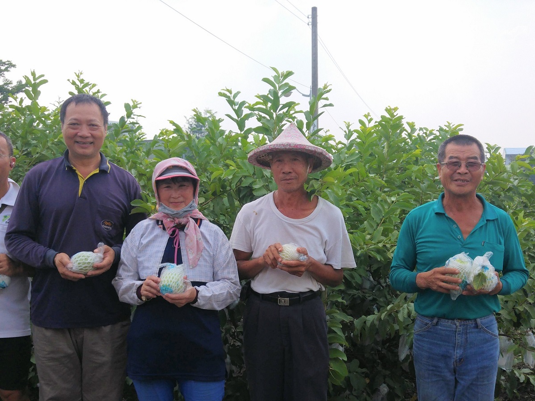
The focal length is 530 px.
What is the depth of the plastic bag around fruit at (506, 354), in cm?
293.2
